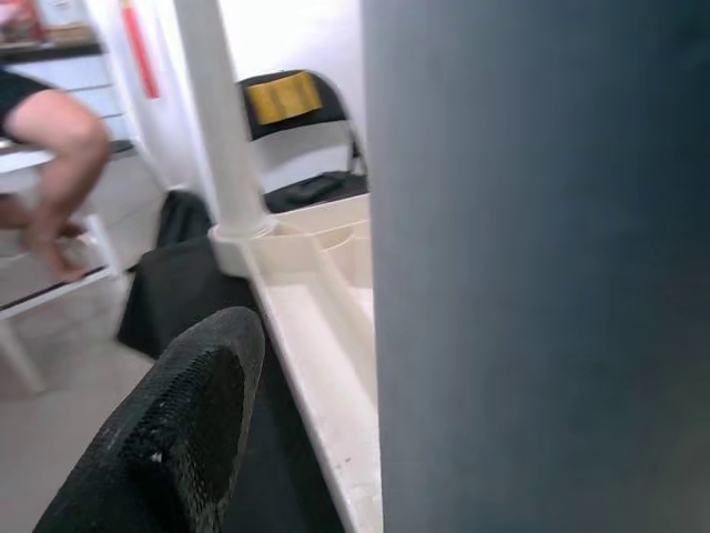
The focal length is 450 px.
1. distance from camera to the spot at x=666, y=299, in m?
The camera is 0.067 meters from the spot at x=666, y=299.
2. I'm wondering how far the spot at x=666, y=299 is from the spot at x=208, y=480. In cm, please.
Just about 7.3 centimeters.
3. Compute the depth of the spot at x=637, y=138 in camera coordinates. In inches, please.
2.4 inches or so.
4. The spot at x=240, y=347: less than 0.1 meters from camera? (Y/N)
Y
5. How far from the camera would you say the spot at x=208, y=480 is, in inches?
Looks like 2.6 inches.
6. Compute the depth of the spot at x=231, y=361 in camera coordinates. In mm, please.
79 millimeters or so.
